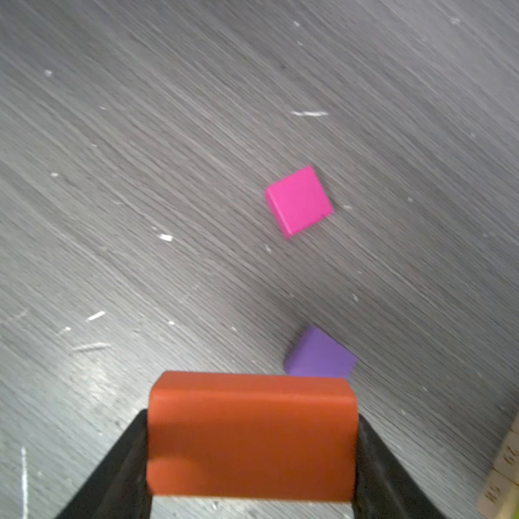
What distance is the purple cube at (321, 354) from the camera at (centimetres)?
16 cm

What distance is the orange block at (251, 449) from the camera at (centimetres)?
8 cm

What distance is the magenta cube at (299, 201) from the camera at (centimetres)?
16 cm

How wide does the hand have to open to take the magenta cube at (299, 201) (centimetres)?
3 cm

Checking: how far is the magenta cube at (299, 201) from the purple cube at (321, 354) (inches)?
3 in

